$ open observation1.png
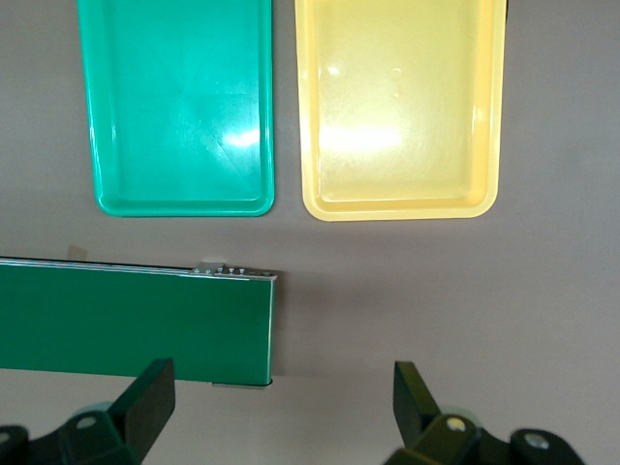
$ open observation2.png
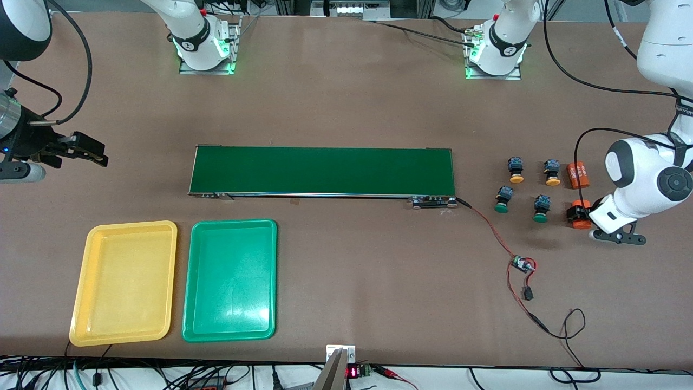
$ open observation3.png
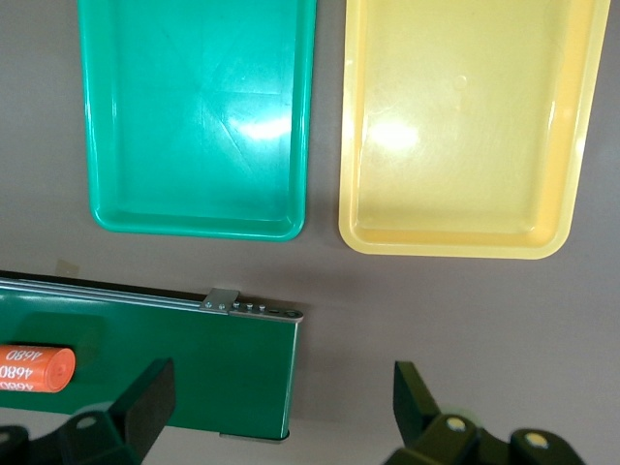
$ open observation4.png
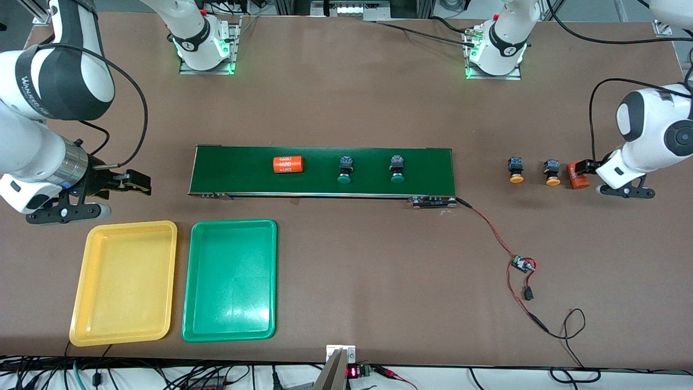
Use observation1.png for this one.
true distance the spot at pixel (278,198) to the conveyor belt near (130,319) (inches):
10.2
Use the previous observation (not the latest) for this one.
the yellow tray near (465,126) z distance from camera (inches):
16.9
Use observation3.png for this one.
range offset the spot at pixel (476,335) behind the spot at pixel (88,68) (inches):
2.9
